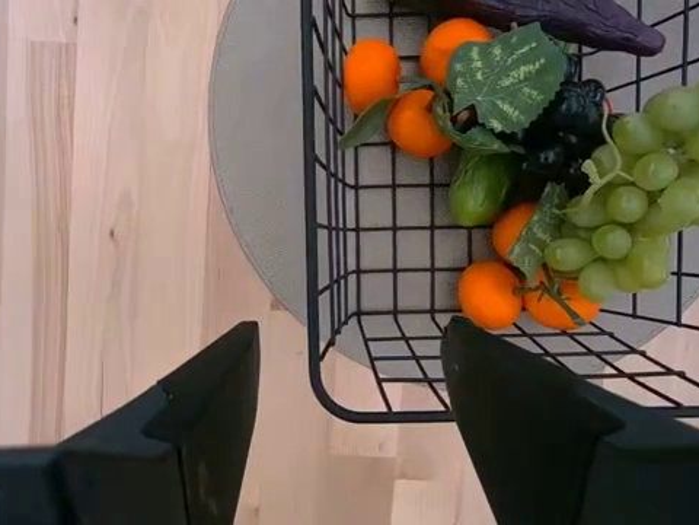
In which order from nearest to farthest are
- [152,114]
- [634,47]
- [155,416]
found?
[155,416] → [634,47] → [152,114]

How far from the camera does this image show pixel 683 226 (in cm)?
23.8

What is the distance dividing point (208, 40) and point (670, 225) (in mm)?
292

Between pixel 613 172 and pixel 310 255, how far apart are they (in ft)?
0.513

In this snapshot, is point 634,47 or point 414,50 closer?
point 634,47

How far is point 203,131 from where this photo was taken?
311mm

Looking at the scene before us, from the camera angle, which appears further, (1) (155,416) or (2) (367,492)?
(2) (367,492)

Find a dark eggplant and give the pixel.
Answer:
(573, 22)

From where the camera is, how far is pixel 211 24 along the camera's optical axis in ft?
1.014

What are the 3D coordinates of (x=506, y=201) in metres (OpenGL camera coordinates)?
(0.098, 0.038, -0.304)

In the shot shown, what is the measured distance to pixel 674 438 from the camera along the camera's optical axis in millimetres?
60

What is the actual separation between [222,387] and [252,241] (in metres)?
0.253

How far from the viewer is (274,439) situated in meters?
0.330

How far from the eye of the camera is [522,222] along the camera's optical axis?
297 millimetres

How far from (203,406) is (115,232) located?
0.936 feet

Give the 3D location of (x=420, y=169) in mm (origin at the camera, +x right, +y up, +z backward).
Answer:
(48, 64, -328)

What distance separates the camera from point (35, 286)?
0.305 metres

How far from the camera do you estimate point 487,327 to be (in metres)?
0.307
